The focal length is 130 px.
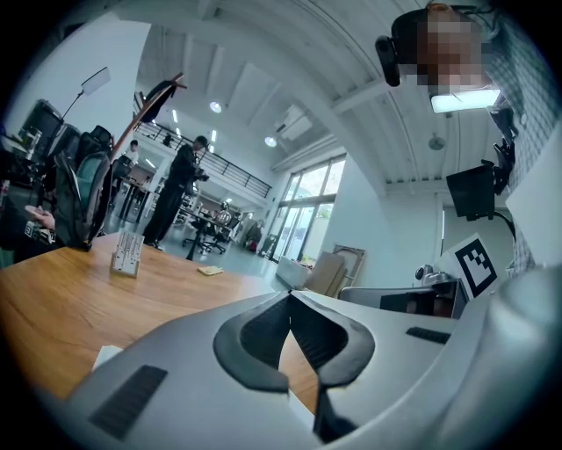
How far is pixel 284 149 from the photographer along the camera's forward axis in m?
5.519

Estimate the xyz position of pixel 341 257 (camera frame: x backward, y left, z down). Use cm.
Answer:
(-250.1, -108.4, 64.6)

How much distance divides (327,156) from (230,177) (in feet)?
13.651

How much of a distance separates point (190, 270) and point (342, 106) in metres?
2.041

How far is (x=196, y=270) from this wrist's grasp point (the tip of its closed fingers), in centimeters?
71.7

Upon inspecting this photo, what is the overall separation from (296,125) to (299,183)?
2.229 meters

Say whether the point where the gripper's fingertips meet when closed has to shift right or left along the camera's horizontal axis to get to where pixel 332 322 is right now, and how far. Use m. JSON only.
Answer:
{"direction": "right", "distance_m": 0.018}

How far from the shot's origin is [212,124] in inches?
168.35

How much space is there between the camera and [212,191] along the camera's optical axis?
5434 mm

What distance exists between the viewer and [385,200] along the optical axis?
2.322 metres

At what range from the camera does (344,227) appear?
9.272ft

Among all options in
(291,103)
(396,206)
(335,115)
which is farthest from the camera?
(291,103)

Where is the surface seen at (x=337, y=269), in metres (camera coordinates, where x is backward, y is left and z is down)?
(-2.398, -0.979, 0.844)

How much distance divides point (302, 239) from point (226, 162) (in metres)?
4.736

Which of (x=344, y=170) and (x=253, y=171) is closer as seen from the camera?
(x=344, y=170)

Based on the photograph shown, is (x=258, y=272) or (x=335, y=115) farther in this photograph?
(x=258, y=272)

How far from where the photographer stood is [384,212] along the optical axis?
2.276 m

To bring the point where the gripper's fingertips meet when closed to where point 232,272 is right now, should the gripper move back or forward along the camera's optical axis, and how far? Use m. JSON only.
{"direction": "forward", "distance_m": 0.702}

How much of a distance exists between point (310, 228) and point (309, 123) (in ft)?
11.709

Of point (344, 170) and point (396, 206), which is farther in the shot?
point (344, 170)

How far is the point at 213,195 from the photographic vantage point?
5.532m

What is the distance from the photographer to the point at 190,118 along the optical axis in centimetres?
378.0

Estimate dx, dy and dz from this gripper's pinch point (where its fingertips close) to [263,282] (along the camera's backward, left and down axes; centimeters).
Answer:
(-76.8, 16.6, 34.4)

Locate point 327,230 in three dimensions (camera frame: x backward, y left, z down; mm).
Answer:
(-3138, -1001, 126)

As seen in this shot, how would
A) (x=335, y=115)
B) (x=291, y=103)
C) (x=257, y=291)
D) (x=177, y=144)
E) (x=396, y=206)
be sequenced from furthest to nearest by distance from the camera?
(x=177, y=144)
(x=291, y=103)
(x=396, y=206)
(x=335, y=115)
(x=257, y=291)

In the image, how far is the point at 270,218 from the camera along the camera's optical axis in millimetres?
5583

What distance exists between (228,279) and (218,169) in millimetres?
5974
